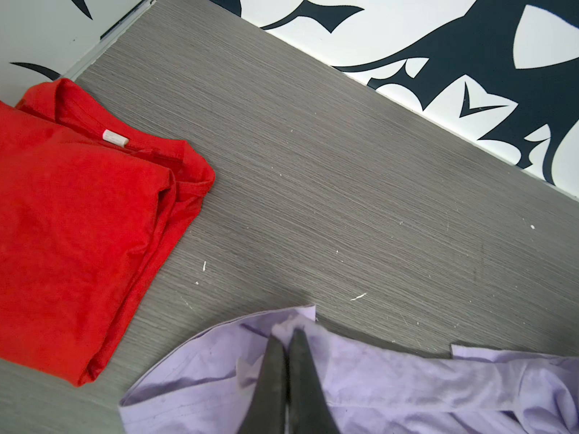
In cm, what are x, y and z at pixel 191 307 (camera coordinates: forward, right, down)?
(25.3, -10.2, 8.7)

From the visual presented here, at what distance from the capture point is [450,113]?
1.513 feet

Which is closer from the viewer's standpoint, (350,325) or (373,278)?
(350,325)

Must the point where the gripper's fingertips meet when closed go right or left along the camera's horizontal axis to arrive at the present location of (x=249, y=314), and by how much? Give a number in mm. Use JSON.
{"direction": "left", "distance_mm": 39}

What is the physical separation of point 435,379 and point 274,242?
232 mm

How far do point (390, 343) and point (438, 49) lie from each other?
419mm

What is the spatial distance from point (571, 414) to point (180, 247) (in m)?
0.480

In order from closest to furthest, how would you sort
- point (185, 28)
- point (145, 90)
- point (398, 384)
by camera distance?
1. point (398, 384)
2. point (145, 90)
3. point (185, 28)

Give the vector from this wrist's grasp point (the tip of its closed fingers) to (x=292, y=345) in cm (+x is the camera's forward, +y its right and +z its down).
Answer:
(-1.2, 0.4, -0.7)

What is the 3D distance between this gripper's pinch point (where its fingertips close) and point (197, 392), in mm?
178

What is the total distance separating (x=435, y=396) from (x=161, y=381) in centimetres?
28.2

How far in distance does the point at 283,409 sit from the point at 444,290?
34.8 cm

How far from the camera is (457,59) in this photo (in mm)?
389

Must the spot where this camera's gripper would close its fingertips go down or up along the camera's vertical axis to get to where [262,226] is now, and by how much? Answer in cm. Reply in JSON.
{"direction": "up", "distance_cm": 3.7}

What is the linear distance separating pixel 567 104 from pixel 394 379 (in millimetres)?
486

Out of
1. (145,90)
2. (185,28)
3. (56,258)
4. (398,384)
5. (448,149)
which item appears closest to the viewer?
(56,258)

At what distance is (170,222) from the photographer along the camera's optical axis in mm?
260

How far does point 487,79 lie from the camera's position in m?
0.398

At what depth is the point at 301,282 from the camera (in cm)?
29.0

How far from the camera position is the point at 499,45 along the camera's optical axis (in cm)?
35.9

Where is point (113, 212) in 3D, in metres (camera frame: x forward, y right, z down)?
(0.232, -0.172, -0.005)

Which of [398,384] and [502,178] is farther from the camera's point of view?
[502,178]

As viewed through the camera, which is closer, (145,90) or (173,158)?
(173,158)

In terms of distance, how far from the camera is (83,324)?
204 mm

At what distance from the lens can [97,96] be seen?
296 mm

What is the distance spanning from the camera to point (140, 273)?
0.784 feet

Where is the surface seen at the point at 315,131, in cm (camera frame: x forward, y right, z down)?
(36.9, 3.9, -12.3)
